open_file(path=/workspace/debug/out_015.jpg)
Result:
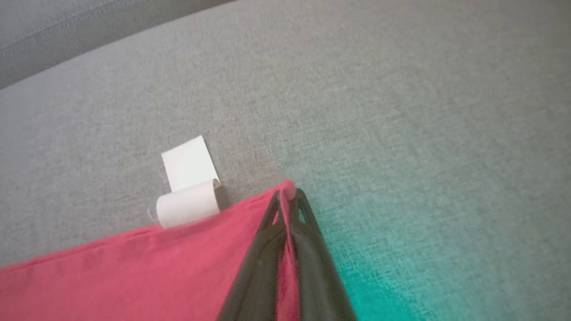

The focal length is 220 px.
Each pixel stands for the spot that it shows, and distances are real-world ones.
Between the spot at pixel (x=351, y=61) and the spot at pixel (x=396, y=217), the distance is 10.2 cm.
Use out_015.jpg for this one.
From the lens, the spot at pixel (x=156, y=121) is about 13.5 cm away.
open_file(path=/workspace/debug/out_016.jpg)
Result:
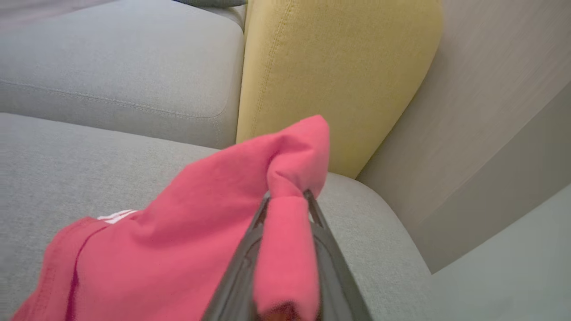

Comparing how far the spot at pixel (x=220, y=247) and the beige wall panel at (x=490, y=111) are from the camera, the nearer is the spot at pixel (x=220, y=247).
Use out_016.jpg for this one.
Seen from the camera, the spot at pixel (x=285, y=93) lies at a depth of 37.6 cm.
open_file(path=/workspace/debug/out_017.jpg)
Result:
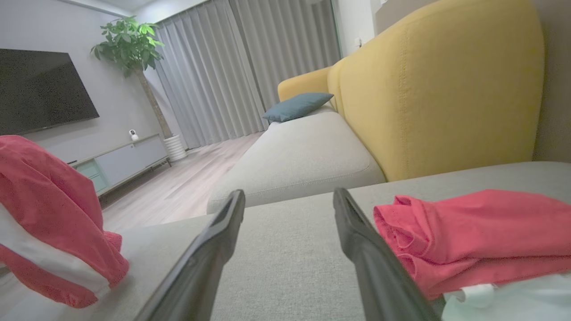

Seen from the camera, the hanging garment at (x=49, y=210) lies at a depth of 24.3 cm.
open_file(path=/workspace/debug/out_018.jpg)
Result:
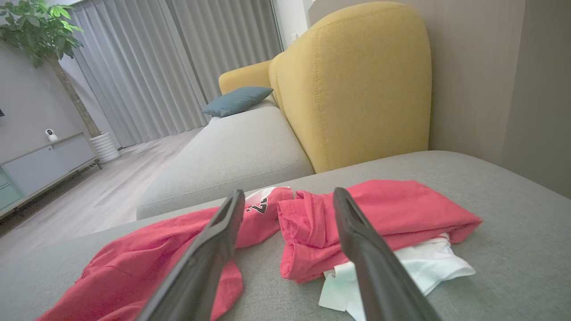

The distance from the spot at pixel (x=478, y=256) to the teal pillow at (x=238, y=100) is 167.2 cm.
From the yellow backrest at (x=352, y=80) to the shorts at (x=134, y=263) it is 50.8 cm.
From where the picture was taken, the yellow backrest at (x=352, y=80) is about 48.7 cm away.
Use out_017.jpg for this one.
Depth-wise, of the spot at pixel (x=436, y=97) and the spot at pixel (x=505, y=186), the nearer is the spot at pixel (x=505, y=186).
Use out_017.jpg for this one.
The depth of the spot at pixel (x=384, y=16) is 131.8 cm.
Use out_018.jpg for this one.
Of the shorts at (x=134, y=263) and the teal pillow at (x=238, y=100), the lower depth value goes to the shorts.
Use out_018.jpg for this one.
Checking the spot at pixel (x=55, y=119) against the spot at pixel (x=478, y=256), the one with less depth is the spot at pixel (x=478, y=256).
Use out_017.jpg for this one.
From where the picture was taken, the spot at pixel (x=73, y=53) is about 235.2 cm away.
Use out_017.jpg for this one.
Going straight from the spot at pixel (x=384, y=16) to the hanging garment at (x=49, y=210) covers 173.1 cm.
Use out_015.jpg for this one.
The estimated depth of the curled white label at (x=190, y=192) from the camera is 10.2 cm.
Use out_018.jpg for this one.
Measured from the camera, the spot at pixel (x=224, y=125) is 124.8 cm away.
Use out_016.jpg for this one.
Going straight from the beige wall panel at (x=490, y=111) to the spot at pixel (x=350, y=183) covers 23.1 cm.
